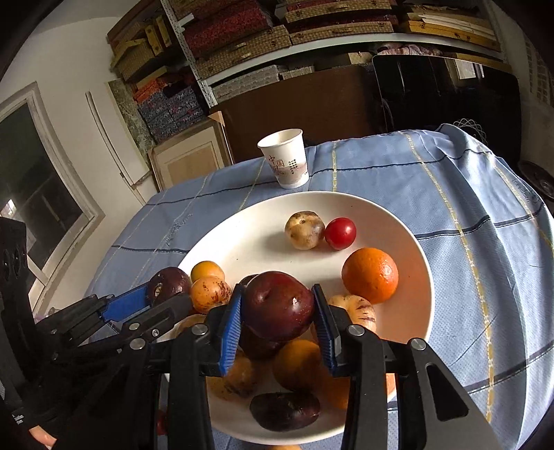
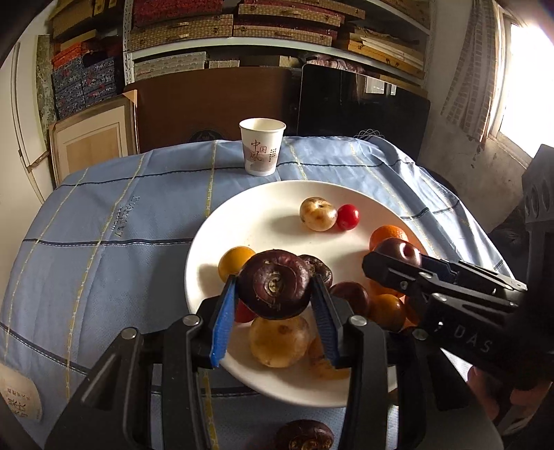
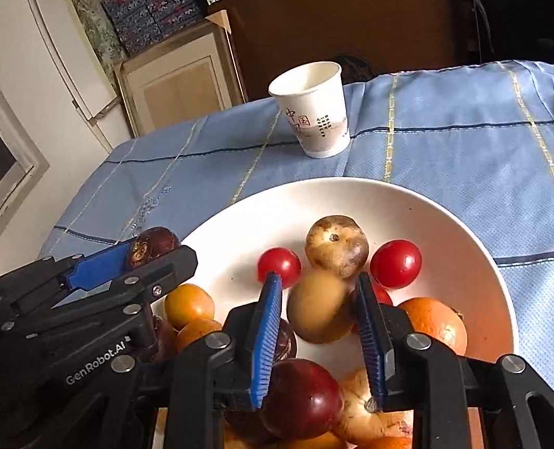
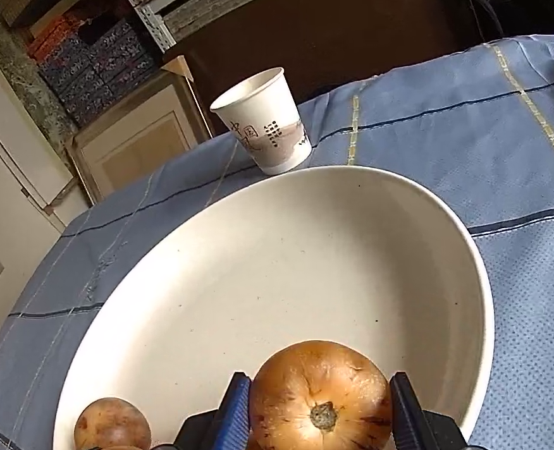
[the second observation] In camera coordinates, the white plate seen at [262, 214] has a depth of twenty-five centimetres.
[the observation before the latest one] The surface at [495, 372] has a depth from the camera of six centimetres.
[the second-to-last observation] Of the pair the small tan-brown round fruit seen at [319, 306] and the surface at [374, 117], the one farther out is the surface at [374, 117].
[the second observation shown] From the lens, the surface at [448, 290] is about eight centimetres away.
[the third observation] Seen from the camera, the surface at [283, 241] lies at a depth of twenty-five centimetres.
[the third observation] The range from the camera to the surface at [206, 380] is seven centimetres.
